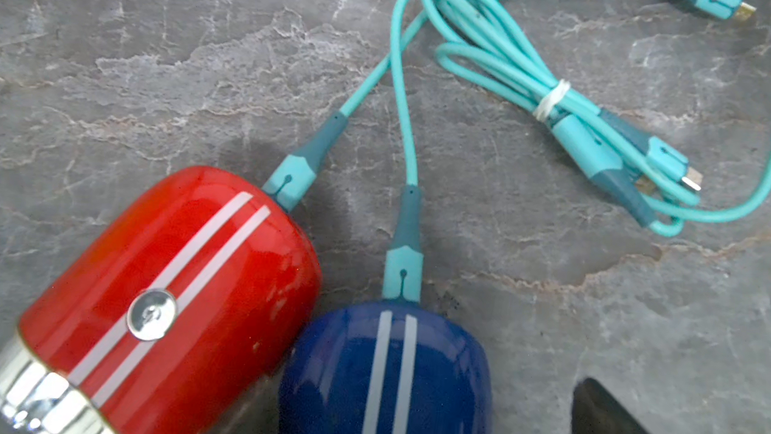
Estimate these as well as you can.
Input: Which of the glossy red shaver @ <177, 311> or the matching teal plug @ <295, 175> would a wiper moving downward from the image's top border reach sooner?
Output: The matching teal plug
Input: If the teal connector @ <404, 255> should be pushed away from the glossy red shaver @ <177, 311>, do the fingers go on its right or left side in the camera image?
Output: Left
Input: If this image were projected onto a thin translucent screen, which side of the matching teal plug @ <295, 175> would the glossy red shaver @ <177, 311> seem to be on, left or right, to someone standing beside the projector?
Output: Left
